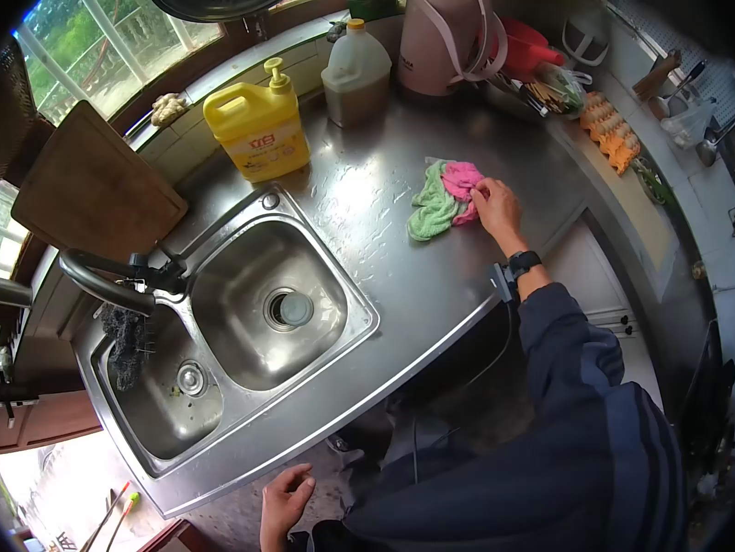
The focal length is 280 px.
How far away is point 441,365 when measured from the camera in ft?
3.471

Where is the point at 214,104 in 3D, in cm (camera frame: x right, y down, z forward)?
(-22.8, -26.0, 32.0)

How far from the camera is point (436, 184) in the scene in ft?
1.761

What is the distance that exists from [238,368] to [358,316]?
315 mm

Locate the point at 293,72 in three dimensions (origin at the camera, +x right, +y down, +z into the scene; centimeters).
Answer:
(-15.5, -42.9, 46.8)

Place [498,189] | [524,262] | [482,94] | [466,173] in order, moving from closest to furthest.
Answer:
[524,262] < [498,189] < [466,173] < [482,94]

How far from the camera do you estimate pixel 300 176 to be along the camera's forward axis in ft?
1.806

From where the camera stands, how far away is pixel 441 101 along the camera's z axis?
0.668 m

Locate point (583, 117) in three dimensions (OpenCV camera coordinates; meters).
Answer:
(0.694, -0.522, 0.600)

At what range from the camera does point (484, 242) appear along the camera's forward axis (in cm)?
56.5

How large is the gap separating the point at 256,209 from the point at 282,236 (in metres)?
0.097

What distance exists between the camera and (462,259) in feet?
1.823

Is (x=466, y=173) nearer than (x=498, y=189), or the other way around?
(x=498, y=189)

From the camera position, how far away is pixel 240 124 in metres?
0.358

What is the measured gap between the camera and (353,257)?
0.513 m

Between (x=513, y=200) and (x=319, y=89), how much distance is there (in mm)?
477

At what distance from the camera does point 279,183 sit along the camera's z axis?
0.540 m

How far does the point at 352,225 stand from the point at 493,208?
0.852ft

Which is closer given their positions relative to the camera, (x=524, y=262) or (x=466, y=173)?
(x=524, y=262)

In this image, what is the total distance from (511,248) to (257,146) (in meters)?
0.452

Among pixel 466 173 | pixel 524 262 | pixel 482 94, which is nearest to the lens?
pixel 524 262

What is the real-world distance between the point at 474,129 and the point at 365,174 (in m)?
0.433
